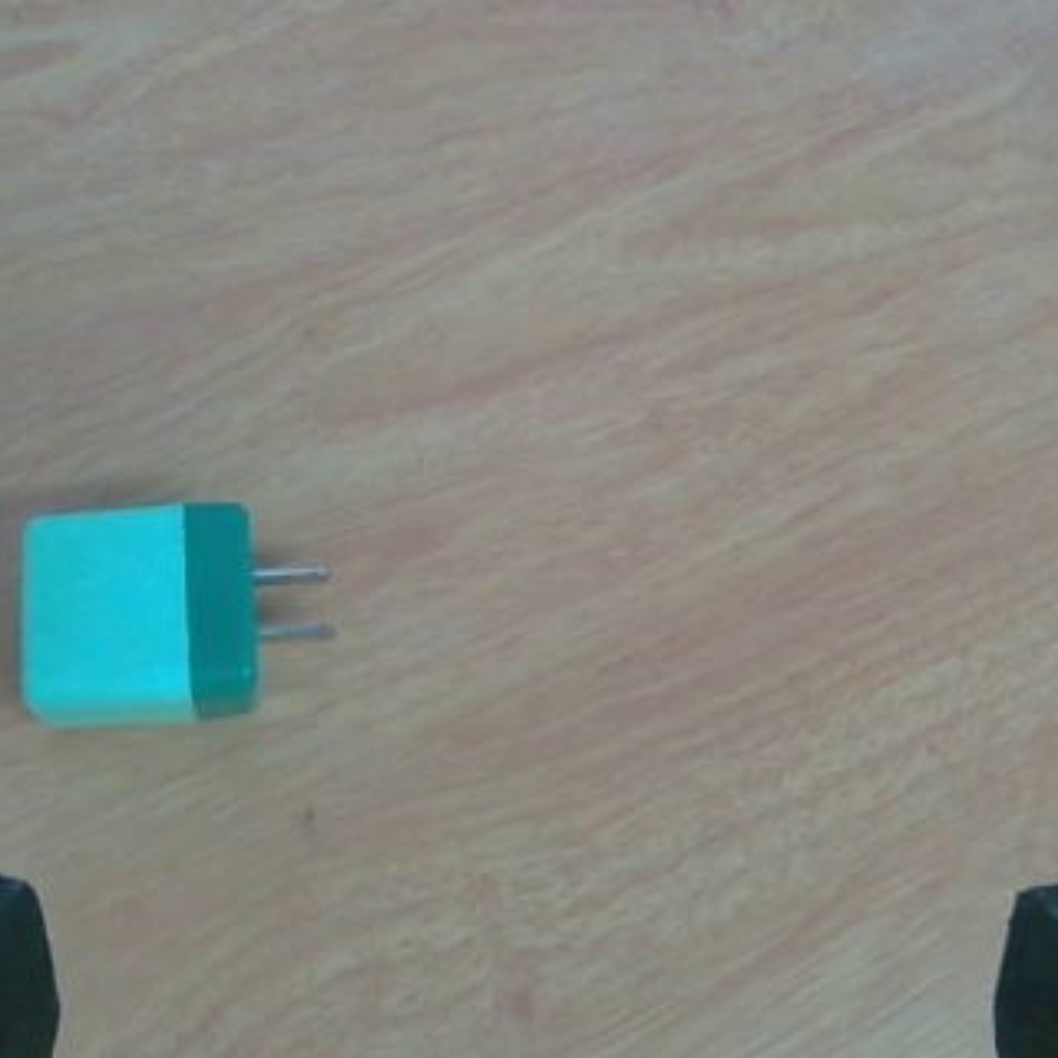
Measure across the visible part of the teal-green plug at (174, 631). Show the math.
Real span: about 4.2 cm
Endpoints: (166, 506), (180, 717)
Span in the image = sqrt((180 - 166)^2 + (717 - 506)^2) = 211 px
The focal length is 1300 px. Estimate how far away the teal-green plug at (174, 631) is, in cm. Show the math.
Depth = focal length * real span / span in the image = 1300 * 4.2 / 211 = 25.9 cm
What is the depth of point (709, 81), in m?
0.371
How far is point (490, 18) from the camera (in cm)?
36.5
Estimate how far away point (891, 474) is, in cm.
33.1
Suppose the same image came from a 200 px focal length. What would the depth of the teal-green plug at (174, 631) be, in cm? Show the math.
Depth = focal length * real span / span in the image = 200 * 4.2 / 211 = 4.0 cm
